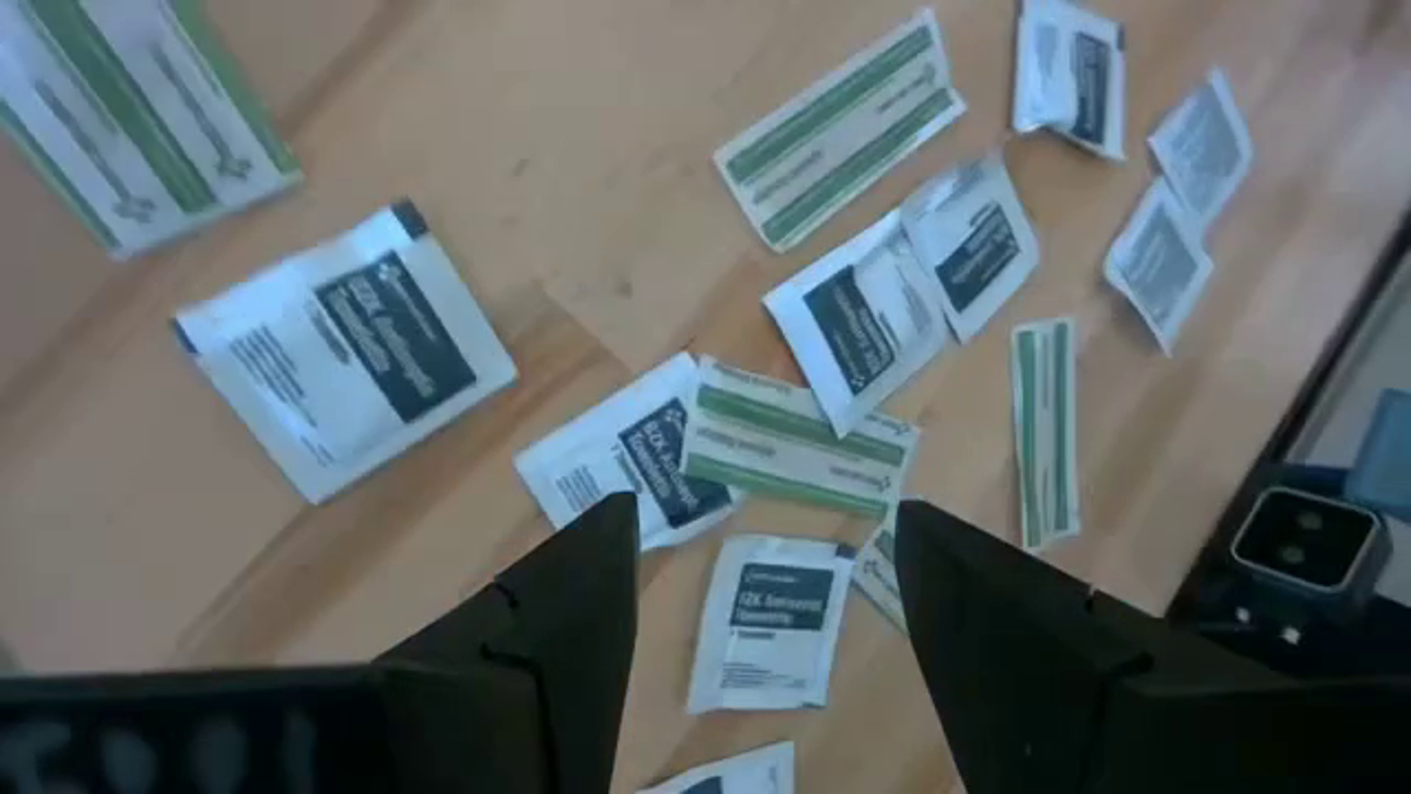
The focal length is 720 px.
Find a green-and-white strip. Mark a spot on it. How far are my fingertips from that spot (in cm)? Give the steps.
Where the fingertips would meet: pixel (777, 528), depth ≈ 11.0 cm
Green-and-white strip: pixel (766, 448), depth ≈ 21.7 cm
Ahead = object depth - fingertip depth = 21.7 - 11.0 = 10.7 cm
Right of the fingertips ≈ 0.6 cm
Down from the fingertips ≈ -0.5 cm
Total distance = √(ahead² + right² + down²) = √(10.7² + 0.6² + (-0.5)²) = 10.7 cm
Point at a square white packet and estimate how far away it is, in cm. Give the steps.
Location: (609, 453)
Edges: (597, 403), (685, 541)
Size in the image = √((685 - 597)² + (541 - 403)²) = 164 px
True size ≈ 4.8 cm
Distance = focal length × true size / size in the image = 720 × 4.8 / 164 = 21.1 cm
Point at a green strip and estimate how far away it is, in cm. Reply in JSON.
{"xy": [874, 155], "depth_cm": 22.0}
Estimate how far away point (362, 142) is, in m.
0.16
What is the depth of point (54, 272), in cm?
13.8
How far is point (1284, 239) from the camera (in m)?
0.33
